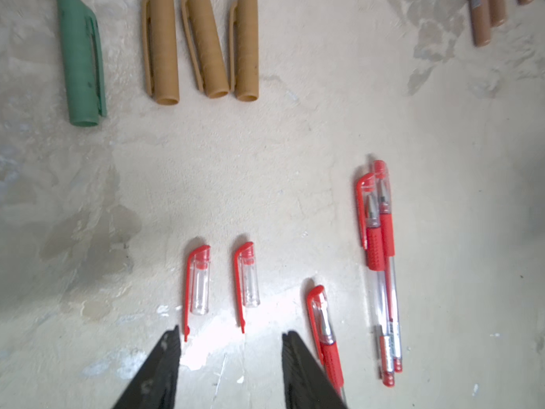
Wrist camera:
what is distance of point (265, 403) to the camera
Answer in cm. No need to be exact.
18 centimeters
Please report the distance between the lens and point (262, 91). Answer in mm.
168 millimeters
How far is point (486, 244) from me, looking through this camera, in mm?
280 millimeters
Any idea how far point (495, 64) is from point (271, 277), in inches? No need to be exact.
11 inches
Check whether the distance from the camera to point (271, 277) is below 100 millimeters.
nope
